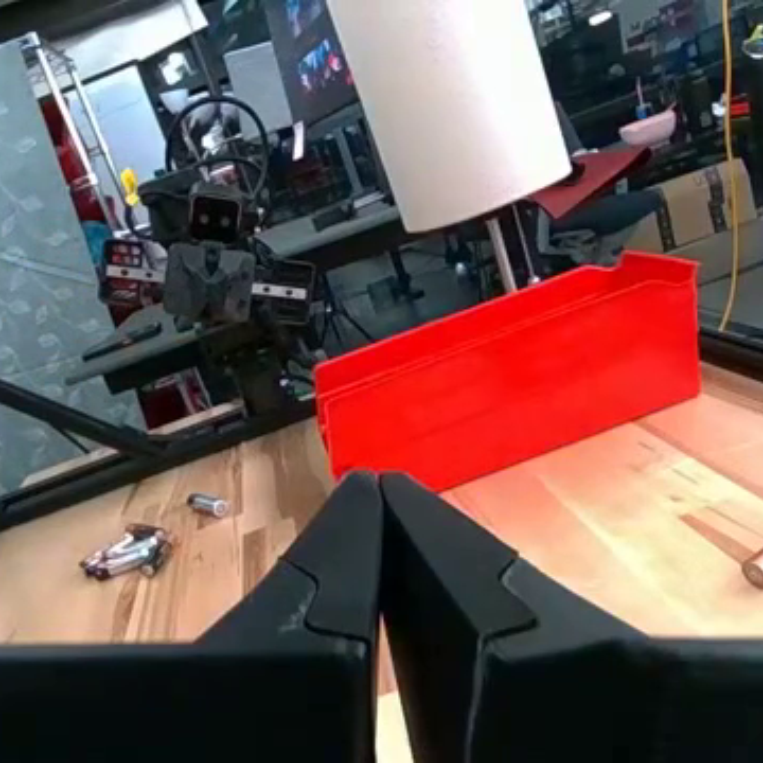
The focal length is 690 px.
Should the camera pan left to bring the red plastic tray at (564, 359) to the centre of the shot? no
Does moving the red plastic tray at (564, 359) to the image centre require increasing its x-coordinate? no
